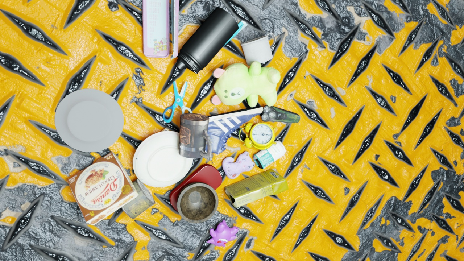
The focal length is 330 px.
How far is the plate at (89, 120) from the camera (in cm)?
92.3
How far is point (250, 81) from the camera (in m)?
0.925
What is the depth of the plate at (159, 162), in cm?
96.7
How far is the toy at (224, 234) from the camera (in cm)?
107.5
